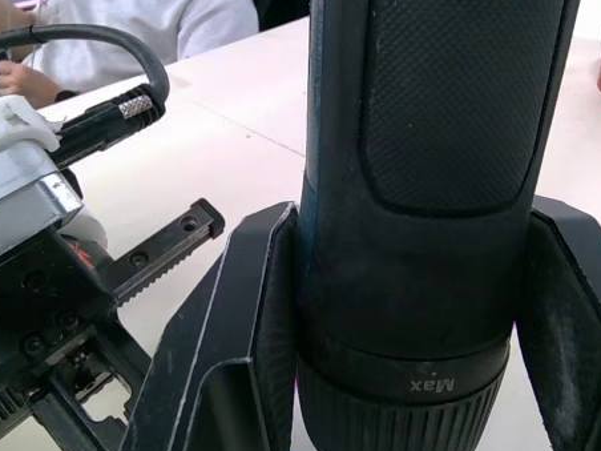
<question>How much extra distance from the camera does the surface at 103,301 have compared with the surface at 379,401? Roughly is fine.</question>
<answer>59 millimeters.</answer>
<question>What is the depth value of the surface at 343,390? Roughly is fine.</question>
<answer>The surface at 343,390 sits about 84 millimeters away.</answer>
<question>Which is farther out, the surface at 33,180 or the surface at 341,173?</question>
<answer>the surface at 33,180</answer>
